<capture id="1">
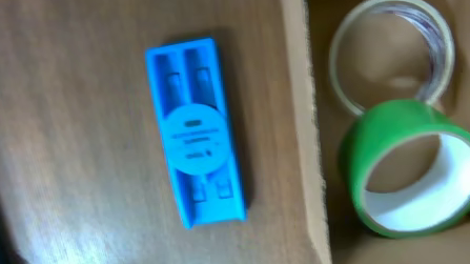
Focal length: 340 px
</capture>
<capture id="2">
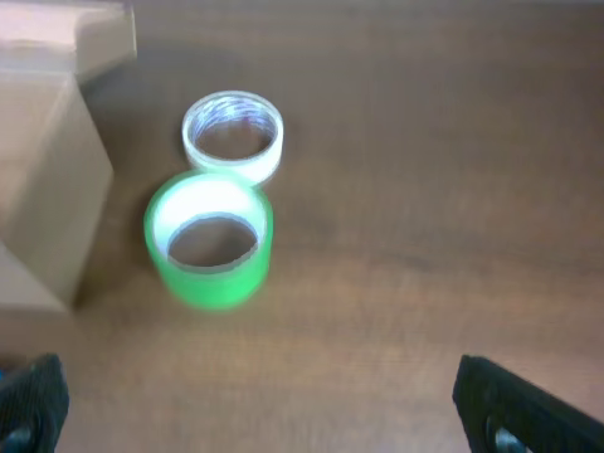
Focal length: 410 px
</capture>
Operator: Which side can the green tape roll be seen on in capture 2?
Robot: left
